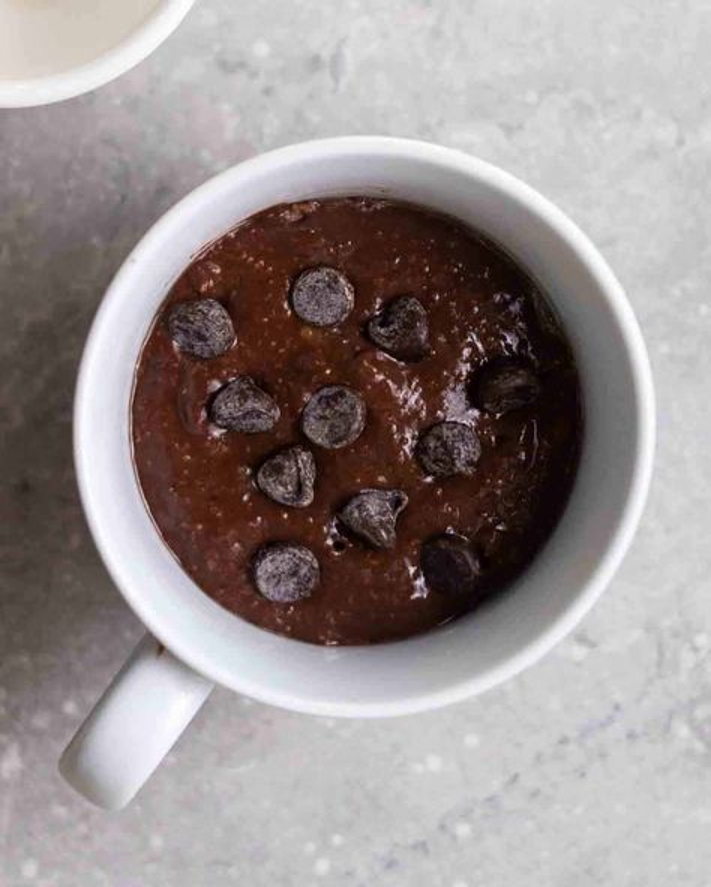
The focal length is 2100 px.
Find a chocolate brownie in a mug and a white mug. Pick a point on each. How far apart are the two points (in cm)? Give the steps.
Chocolate brownie in a mug: pixel (353, 418), depth ≈ 33.4 cm
White mug: pixel (362, 668), depth ≈ 33.8 cm
Offset in the image plane ≈ 4.0 cm
Depth offset = 33.8 - 33.4 = 0.4 cm
Straight-line distance = √(offset in the image plane² + depth offset²) = √(4.0² + 0.4²) = 4.0 cm
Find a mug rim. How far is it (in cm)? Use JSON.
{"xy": [618, 519], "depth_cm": 32.7}
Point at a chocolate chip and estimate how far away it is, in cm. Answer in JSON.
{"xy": [243, 408], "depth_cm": 33.3}
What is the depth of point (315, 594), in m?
0.342
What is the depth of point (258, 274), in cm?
33.9
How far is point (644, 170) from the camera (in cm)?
37.8
